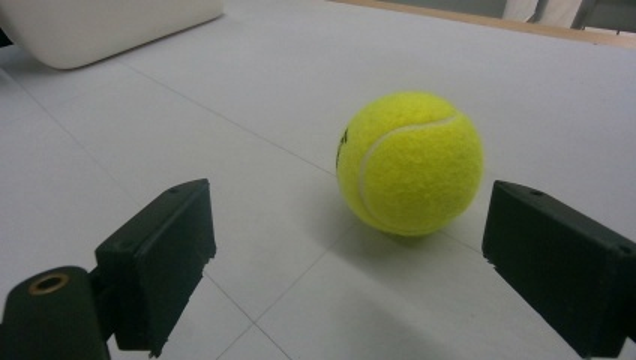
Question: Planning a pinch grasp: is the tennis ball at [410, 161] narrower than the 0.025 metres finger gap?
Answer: no

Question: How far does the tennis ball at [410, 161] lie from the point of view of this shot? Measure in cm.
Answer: Roughly 12.6 centimetres.

